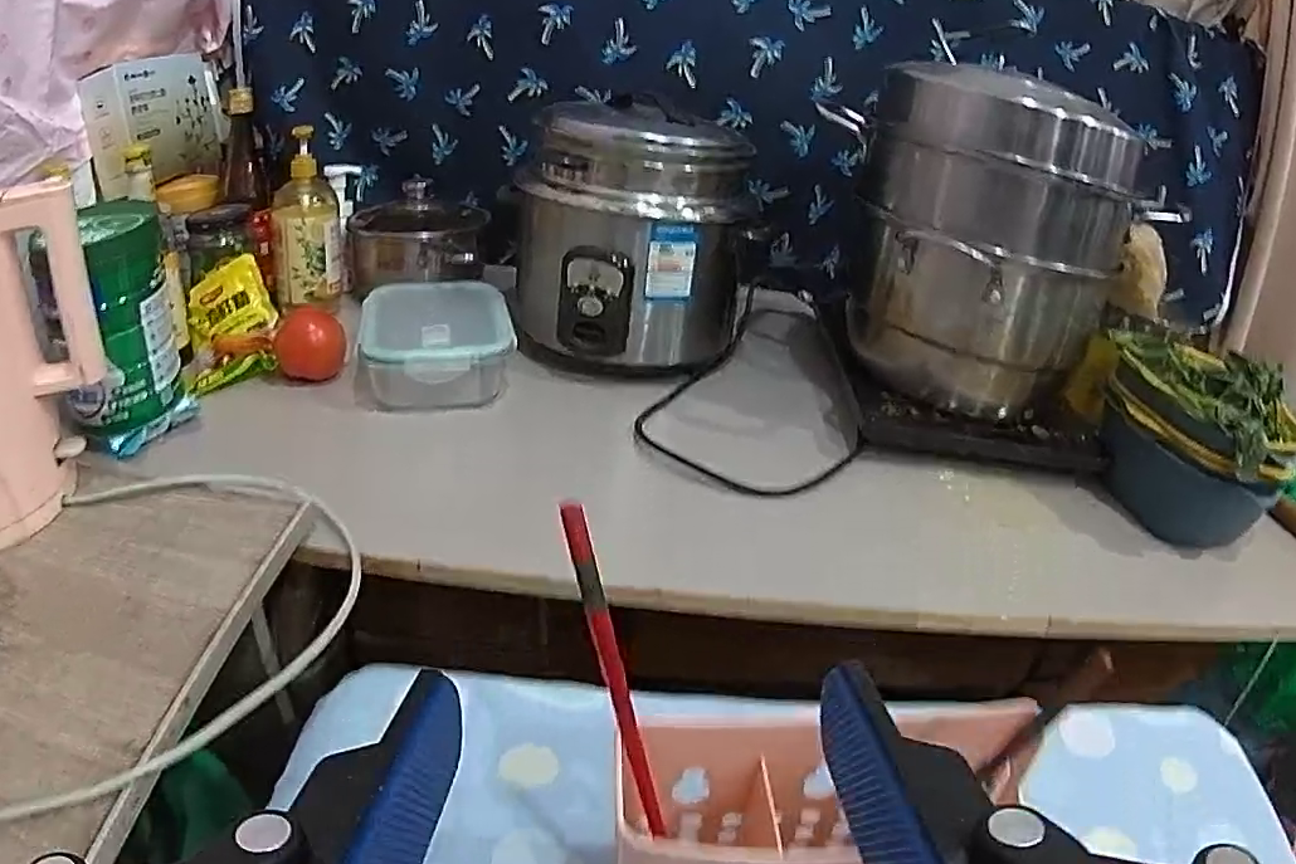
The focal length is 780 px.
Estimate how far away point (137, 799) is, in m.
0.310
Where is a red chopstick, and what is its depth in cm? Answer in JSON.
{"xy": [615, 665], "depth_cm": 28.3}
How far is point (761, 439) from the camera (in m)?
0.724
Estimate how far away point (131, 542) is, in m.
0.463
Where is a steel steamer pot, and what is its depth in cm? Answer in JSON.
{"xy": [1000, 249], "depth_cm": 60.2}
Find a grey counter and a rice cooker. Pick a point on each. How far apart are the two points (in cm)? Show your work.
Grey counter: pixel (888, 501), depth ≈ 65.6 cm
Rice cooker: pixel (637, 249), depth ≈ 71.3 cm
Difference in the image plane ≈ 32.4 cm
Depth difference = 71.3 - 65.6 = 5.7 cm
Straight-line distance = √(difference in the image plane² + depth difference²) = √(32.4² + 5.7²) = 32.9 cm
